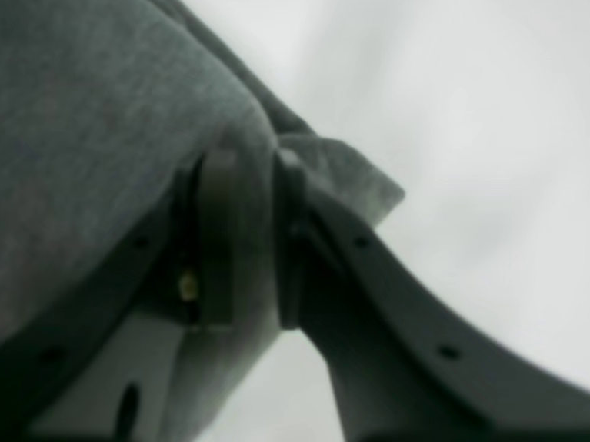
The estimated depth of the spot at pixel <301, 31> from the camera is 22cm.
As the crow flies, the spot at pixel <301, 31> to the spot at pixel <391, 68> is 5cm.
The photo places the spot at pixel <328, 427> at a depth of 20cm.
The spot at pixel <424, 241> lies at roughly 21cm from the camera.
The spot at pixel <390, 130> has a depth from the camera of 22cm.
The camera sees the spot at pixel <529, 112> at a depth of 23cm.
